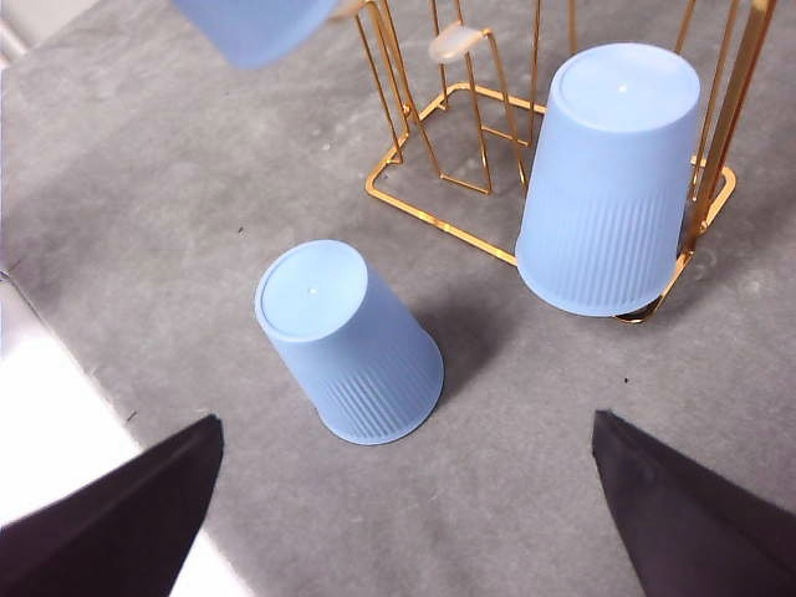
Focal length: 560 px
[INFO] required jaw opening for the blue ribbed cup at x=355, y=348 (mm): 64
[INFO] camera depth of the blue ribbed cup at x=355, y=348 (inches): 10.1
